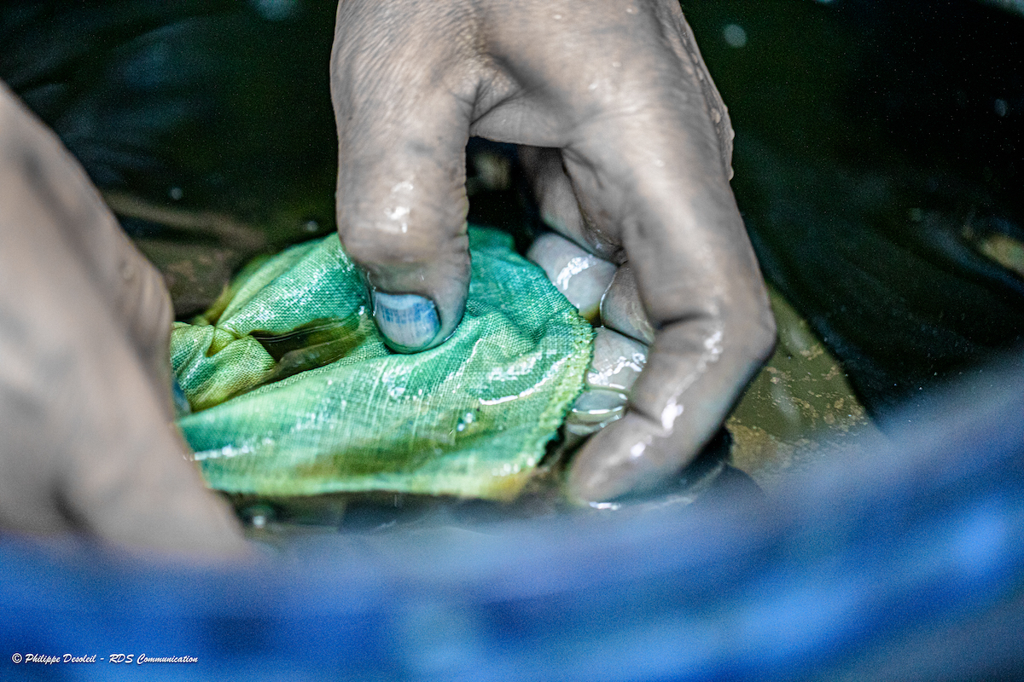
Operator: Quick one: depth of the submerged cloth at column 370, row 399?
Robot: 26.4cm
